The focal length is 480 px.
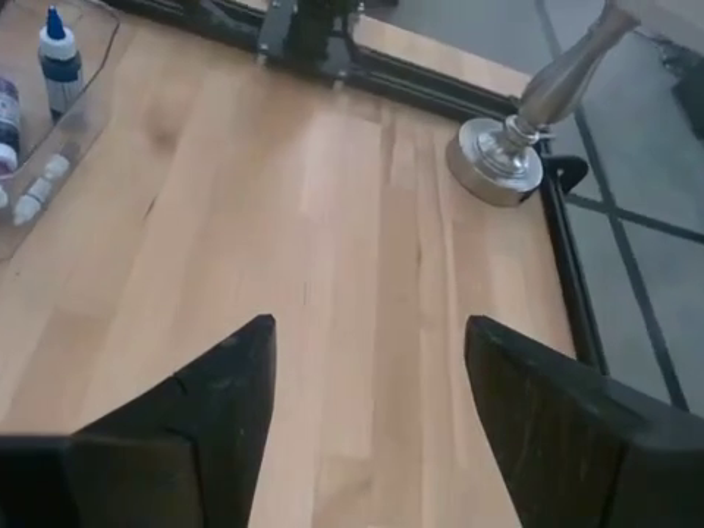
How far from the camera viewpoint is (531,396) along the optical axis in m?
0.079

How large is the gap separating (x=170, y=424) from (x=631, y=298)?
2.213m

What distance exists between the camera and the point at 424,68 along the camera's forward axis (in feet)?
2.343

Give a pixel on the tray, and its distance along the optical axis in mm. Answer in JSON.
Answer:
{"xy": [24, 206], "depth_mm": 385}

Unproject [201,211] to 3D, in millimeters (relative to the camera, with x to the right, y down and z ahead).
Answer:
(-151, -52, 468)

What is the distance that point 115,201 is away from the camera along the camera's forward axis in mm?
439

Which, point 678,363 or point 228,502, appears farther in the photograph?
point 678,363

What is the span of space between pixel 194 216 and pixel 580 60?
43.4 centimetres

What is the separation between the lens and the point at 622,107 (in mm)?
2838

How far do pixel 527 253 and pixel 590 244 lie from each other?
64.48 inches

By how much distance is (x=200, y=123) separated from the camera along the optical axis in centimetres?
52.8

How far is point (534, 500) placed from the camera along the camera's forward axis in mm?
80

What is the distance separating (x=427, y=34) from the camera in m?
2.491

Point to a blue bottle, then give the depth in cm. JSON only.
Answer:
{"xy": [59, 59], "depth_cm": 39.6}

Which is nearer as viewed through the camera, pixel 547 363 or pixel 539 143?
pixel 547 363

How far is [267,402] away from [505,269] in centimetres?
52.3

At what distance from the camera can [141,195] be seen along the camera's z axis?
0.452 m

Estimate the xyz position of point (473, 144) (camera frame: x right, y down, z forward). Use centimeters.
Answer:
(15.6, -15.5, 63.0)

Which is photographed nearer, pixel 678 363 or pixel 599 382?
pixel 599 382
